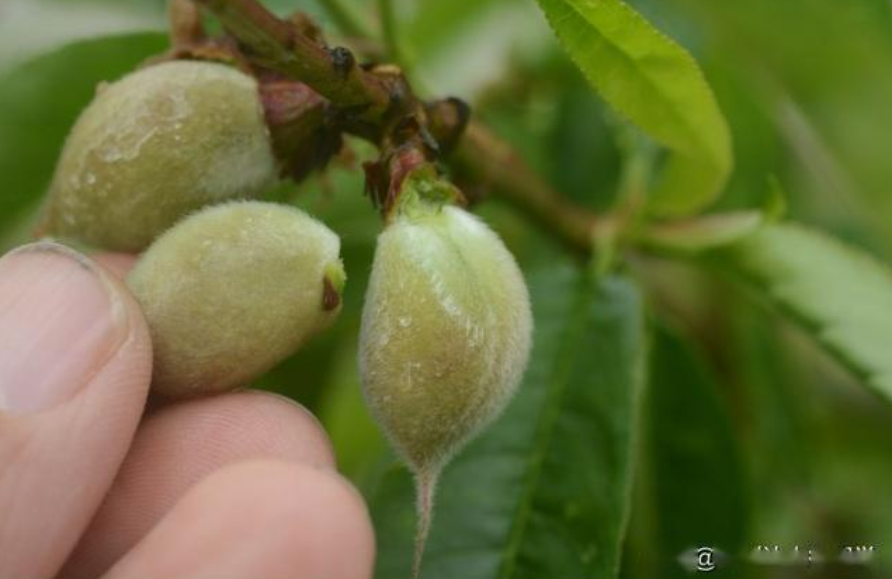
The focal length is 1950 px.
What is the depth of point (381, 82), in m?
0.201
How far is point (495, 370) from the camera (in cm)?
18.9
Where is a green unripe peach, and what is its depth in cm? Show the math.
Pixel: (441, 332)
Edges: (433, 475), (450, 205)
Size in pixels = sqrt((450 - 433)^2 + (475 - 205)^2) = 271 px
Actual size ≈ 2.6 cm
Distance from the camera = focal length * actual size / size in pixels = 1950 * 2.6 / 271 = 18.7 cm
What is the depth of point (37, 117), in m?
0.241
